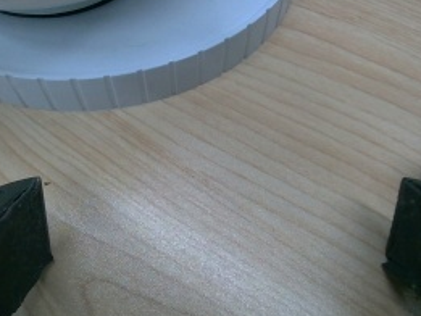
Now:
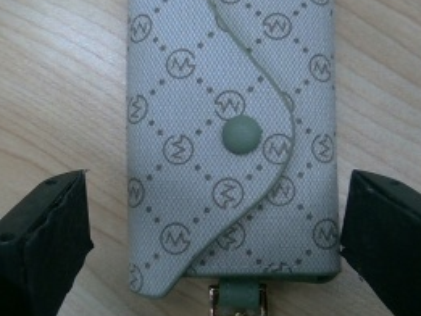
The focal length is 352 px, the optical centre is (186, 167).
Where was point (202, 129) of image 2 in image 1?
out of view
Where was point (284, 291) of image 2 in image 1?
out of view
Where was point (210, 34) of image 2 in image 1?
out of view
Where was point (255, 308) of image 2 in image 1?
out of view
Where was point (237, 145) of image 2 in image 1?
out of view
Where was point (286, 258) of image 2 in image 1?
out of view
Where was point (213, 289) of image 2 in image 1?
out of view
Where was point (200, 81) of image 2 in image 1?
out of view
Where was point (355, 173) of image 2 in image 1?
on the gripper
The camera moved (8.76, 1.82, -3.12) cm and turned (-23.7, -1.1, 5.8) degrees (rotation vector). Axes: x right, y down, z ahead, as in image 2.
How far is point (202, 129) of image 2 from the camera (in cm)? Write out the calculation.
Match in image 1: out of view, so can't triangulate
Depth by eye ≈ 9.6 cm
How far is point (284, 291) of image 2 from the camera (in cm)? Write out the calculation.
Match in image 1: out of view, so can't triangulate
Depth by eye ≈ 11.7 cm
